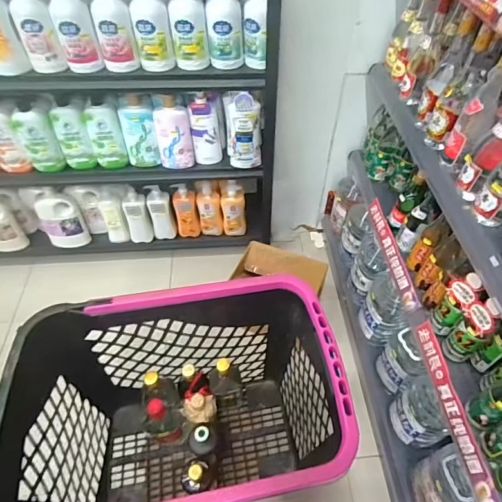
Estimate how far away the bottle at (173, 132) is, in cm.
128.0
